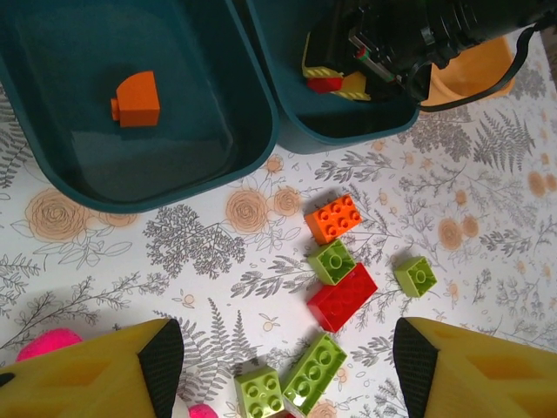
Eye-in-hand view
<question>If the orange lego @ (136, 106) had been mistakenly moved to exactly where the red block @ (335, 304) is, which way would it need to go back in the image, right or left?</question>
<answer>left</answer>
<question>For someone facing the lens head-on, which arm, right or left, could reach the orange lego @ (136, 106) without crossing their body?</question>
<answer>right</answer>
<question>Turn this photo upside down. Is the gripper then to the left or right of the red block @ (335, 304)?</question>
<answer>right</answer>
